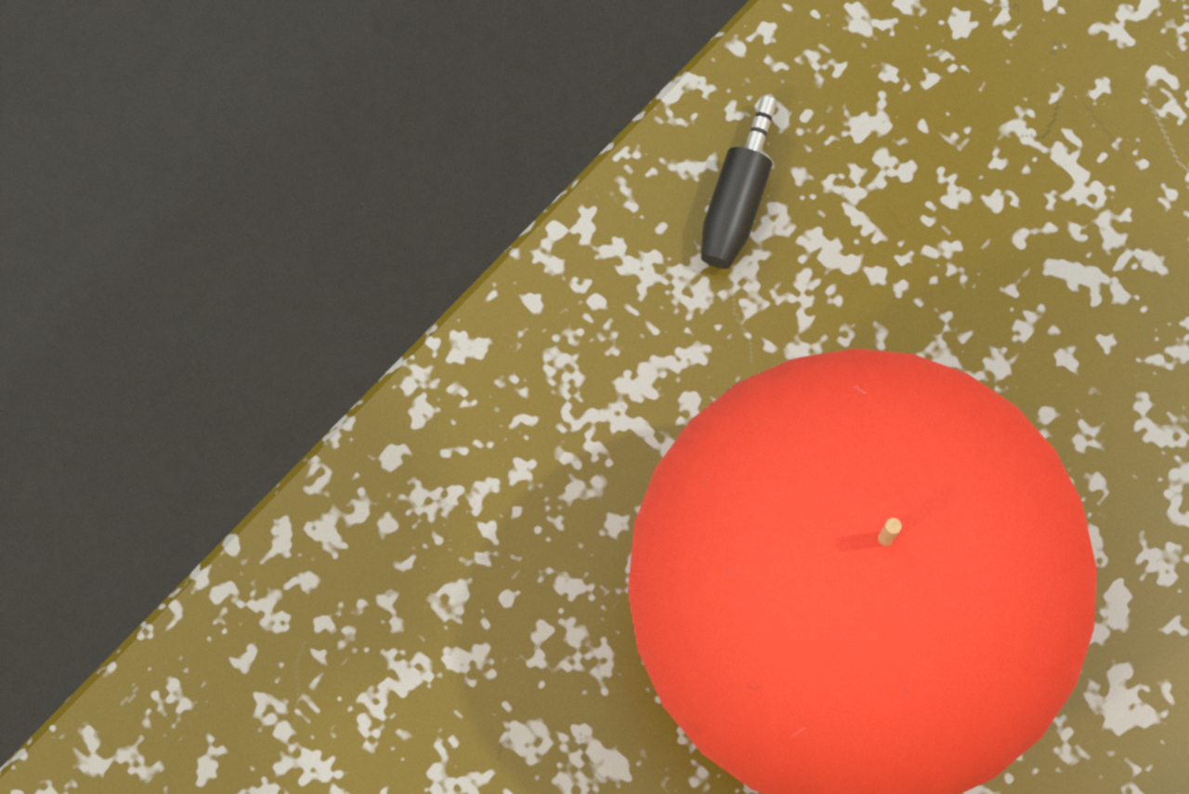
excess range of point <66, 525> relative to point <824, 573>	100.9 centimetres
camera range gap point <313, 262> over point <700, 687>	103.9 centimetres
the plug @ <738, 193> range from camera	44.3 centimetres
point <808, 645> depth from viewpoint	35.6 centimetres
